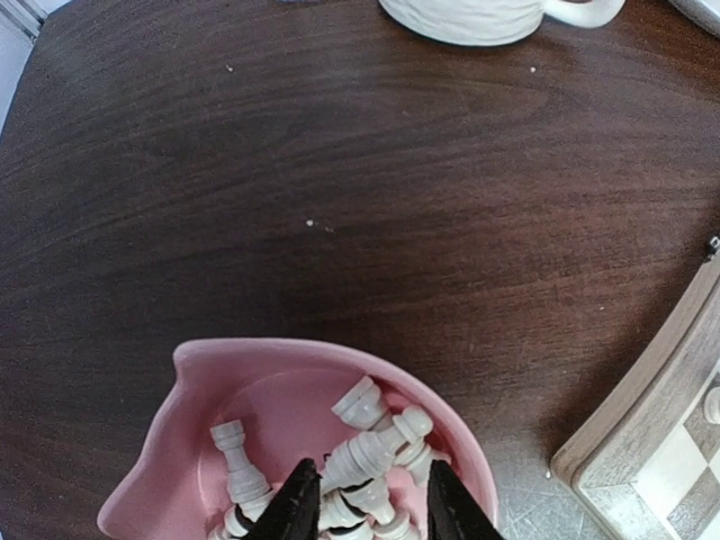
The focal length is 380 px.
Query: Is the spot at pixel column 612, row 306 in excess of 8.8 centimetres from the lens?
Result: yes
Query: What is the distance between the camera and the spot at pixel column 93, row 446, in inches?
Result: 6.0 inches
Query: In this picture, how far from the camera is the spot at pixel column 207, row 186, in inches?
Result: 6.7 inches
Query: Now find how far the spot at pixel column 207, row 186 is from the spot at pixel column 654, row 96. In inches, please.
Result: 10.1 inches
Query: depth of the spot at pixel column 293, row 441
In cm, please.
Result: 13.6 centimetres
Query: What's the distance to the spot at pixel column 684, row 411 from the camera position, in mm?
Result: 114 millimetres
